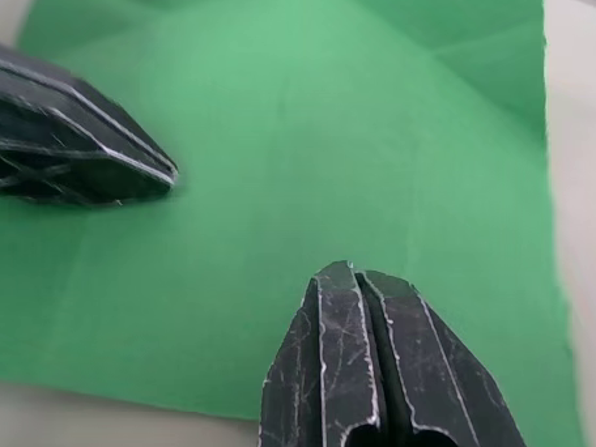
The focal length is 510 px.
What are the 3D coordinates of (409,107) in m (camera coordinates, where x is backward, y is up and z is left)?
(-0.133, 0.030, -0.029)

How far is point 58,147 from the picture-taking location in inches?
4.40

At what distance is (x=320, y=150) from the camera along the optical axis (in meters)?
0.126

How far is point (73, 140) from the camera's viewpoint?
4.41 inches

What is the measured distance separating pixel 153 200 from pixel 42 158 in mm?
26

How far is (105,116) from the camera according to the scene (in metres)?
0.119

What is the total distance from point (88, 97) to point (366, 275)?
79mm

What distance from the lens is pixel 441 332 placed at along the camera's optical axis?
0.070m

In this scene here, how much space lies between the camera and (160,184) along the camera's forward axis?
122mm

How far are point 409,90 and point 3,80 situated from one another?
3.79 inches

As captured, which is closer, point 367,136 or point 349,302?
point 349,302

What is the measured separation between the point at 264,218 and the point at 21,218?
0.058 m

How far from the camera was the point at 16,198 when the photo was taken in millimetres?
126

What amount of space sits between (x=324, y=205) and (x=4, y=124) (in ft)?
0.233

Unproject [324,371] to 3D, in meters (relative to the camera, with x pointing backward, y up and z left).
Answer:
(-0.063, -0.018, -0.003)

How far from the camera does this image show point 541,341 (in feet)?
0.368

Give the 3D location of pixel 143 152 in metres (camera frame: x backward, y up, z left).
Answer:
(-0.121, 0.017, 0.036)

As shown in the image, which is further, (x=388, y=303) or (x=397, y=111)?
(x=397, y=111)

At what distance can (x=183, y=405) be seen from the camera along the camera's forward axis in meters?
0.102

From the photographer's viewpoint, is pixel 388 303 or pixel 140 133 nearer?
pixel 388 303
